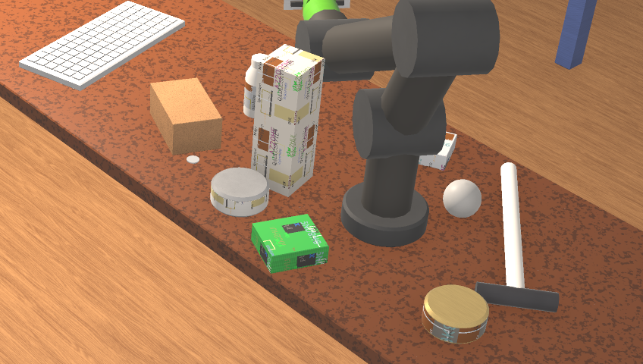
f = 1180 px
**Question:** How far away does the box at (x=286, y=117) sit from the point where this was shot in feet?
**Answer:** Around 5.5 ft.

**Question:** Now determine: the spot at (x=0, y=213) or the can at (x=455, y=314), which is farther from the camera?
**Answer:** The spot at (x=0, y=213).

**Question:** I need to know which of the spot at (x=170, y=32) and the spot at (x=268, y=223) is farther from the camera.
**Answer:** The spot at (x=170, y=32).

